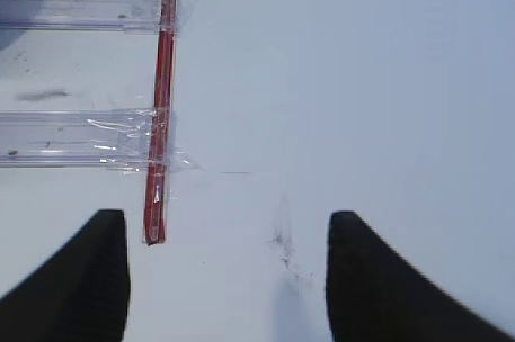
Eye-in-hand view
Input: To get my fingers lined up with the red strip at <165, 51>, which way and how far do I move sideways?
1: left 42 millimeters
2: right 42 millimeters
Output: 1
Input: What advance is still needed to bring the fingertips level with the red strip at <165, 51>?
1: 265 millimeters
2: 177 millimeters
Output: 1
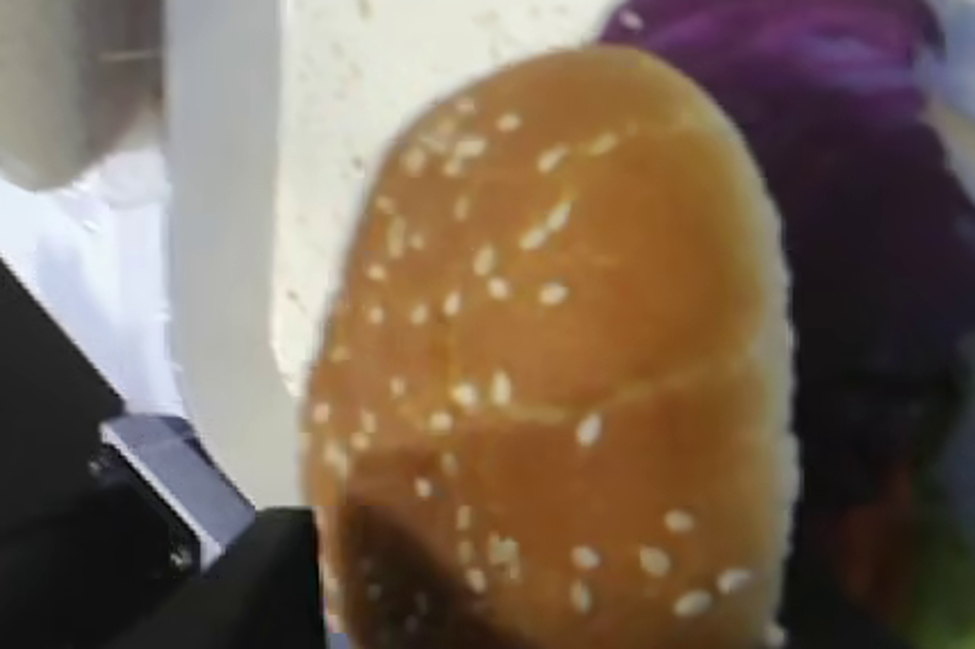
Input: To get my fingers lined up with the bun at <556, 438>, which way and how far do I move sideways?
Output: Right 3 millimeters.
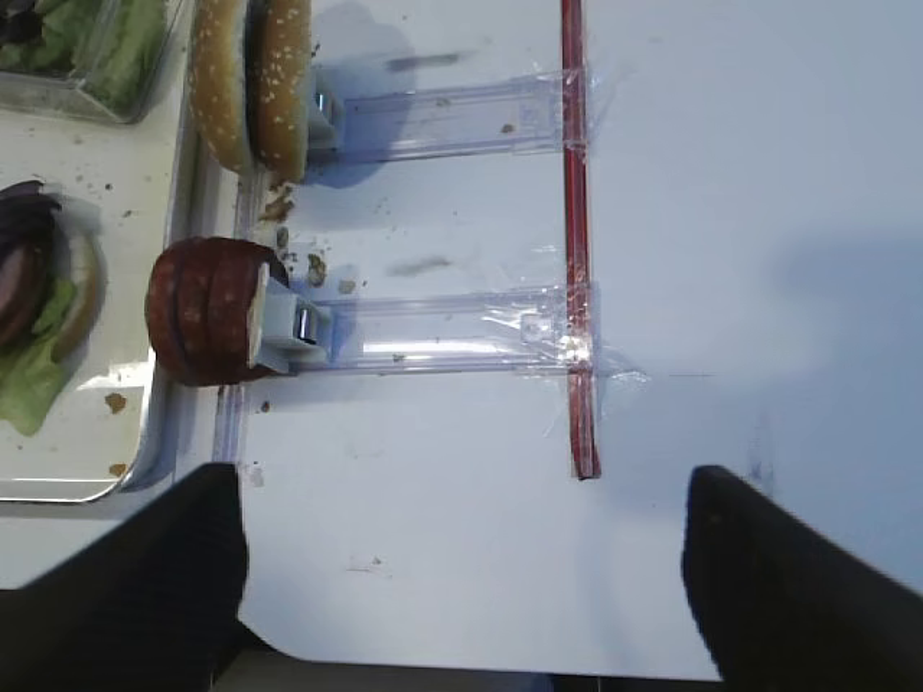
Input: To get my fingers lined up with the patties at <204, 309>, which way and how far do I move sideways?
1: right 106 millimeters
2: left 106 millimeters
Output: 2
